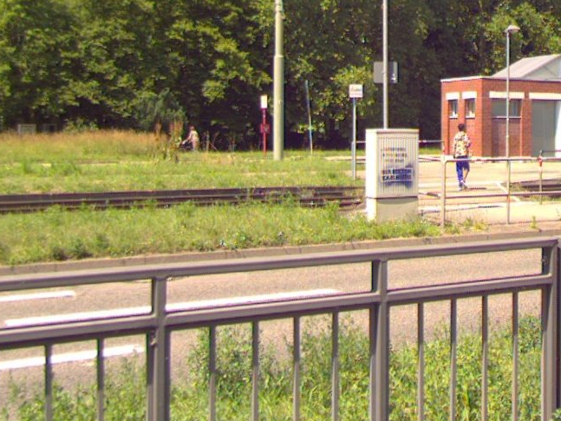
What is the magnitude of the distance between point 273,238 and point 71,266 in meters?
2.59

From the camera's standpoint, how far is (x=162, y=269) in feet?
33.1

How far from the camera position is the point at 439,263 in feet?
32.3

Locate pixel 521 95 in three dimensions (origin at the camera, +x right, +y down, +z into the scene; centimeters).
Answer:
(981, -447, 3361)

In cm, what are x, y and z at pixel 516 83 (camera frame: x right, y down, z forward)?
(957, -489, 3348)

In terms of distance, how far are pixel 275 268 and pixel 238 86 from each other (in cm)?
4630

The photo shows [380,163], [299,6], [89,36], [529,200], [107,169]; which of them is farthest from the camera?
[299,6]

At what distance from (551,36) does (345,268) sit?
6095 cm

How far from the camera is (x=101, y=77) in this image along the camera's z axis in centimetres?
5022

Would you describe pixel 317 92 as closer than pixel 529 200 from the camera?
No

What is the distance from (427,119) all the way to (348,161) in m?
45.3

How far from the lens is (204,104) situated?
55.0 metres

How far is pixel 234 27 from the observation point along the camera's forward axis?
5299cm

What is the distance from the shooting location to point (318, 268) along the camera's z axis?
9.69 meters

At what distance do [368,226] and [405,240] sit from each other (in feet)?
1.84

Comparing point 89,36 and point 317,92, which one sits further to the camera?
point 317,92

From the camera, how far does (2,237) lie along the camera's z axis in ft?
34.8

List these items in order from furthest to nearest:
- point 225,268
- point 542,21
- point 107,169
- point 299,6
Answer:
point 542,21, point 299,6, point 107,169, point 225,268

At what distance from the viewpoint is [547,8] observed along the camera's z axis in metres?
69.4

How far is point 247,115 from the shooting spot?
202 feet

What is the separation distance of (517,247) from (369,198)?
2530 millimetres

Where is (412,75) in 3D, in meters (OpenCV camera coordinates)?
(11.01, -10.74, 69.77)
